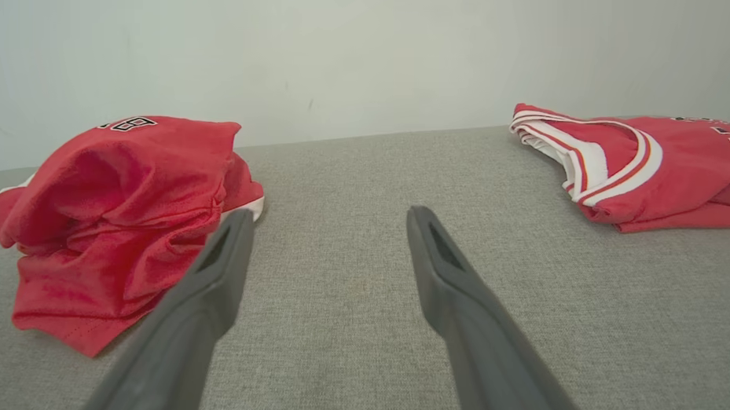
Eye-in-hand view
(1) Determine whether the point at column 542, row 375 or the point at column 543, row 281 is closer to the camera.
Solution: the point at column 542, row 375
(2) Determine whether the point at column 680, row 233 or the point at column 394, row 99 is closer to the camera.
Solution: the point at column 680, row 233
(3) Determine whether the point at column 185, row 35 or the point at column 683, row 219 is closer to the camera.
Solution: the point at column 683, row 219
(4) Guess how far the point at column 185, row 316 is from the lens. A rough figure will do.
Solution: 3 in
